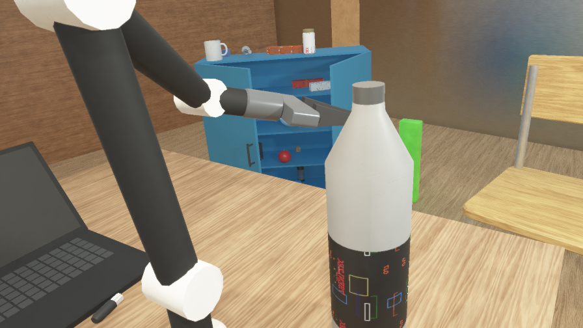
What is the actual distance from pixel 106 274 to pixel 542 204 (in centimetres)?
117.3

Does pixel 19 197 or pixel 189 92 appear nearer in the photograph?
pixel 189 92

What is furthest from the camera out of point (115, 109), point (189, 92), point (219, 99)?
point (219, 99)

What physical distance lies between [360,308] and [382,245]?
0.267ft

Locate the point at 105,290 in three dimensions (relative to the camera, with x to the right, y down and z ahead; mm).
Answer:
(-277, 188, 587)

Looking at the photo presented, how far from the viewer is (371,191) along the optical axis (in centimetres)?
36.3

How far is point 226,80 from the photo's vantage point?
6.148ft

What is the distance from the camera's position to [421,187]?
2332 millimetres

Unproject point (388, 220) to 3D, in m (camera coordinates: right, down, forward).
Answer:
(0.093, 0.054, 0.376)

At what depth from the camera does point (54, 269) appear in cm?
64.7

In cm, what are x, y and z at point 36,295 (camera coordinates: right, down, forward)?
(-37.8, 19.5, 58.6)

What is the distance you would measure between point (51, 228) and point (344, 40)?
2.460 meters

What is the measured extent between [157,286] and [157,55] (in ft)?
0.770

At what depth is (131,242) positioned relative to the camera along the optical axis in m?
0.727

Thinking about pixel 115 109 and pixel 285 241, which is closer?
pixel 115 109

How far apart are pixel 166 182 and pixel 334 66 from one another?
55.00 inches

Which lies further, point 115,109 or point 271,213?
point 271,213

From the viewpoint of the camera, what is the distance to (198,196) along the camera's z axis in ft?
2.894

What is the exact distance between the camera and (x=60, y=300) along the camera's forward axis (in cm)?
57.4

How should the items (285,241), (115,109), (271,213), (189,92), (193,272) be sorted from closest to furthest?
1. (115,109)
2. (193,272)
3. (189,92)
4. (285,241)
5. (271,213)

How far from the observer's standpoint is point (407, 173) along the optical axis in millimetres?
370

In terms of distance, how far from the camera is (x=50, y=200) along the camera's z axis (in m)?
0.736

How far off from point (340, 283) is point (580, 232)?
92.3cm
